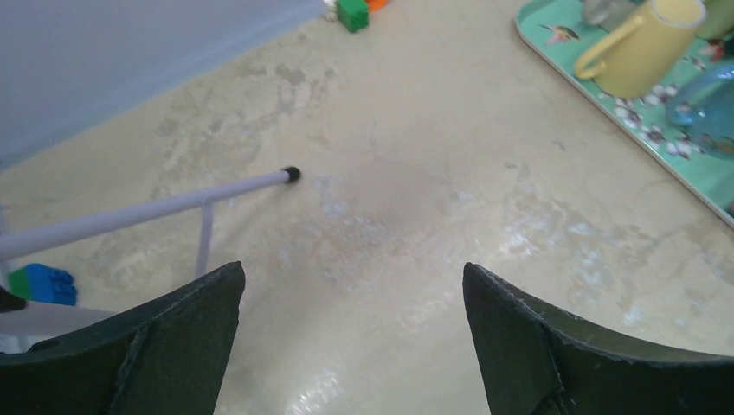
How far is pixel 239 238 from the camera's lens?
1.414 feet

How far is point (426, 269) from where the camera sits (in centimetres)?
41.1

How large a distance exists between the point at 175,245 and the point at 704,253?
596mm

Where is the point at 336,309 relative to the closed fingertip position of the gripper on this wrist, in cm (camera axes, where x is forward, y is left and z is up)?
(25.0, 3.1, -8.1)

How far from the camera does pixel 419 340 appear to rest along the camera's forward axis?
1.259ft

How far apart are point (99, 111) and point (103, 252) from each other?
211mm

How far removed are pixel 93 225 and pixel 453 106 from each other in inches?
16.08

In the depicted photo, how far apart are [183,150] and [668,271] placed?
0.591 metres

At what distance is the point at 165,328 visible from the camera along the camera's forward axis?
9.0cm

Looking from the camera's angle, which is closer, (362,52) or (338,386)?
(338,386)

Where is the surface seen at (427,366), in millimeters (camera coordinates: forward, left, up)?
(374, -55, -157)

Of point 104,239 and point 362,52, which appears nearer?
point 104,239

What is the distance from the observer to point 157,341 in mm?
87

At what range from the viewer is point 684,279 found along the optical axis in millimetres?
396

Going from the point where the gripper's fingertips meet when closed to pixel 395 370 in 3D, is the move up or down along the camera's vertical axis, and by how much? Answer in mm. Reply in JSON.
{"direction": "down", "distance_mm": 137}

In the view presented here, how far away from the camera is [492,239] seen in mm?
420

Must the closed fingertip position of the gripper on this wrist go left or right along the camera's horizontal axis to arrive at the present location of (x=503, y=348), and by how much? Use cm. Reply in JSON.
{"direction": "right", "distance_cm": 4.5}

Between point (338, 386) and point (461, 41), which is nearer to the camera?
point (338, 386)

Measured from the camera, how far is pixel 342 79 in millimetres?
510

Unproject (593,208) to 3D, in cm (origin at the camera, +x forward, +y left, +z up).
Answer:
(42.9, -25.6, 0.2)

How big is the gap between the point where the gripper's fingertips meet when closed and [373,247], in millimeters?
274

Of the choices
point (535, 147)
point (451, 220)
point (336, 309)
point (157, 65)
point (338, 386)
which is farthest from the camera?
point (157, 65)

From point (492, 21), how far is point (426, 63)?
0.420 ft

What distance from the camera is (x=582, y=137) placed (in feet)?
1.525

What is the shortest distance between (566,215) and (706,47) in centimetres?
33.5

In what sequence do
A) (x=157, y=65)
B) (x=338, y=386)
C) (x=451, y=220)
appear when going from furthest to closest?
(x=157, y=65) > (x=451, y=220) > (x=338, y=386)

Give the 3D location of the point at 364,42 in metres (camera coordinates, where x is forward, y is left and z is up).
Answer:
(0.534, 0.012, 0.242)
